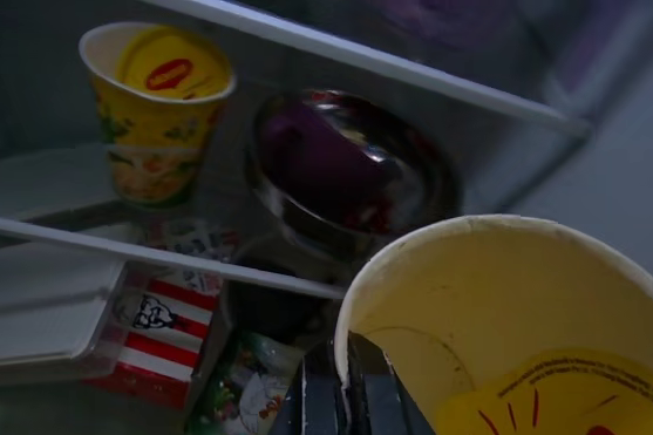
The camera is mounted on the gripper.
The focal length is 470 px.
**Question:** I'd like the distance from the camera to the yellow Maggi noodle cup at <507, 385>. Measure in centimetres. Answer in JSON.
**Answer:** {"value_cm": 14.4}

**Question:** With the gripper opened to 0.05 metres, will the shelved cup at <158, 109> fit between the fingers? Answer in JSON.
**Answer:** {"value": false}

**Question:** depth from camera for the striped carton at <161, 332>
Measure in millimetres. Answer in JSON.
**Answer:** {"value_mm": 508}

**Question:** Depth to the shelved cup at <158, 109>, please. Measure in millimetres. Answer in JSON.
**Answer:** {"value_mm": 313}

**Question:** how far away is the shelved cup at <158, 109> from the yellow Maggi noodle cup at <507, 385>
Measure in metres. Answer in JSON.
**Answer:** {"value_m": 0.271}

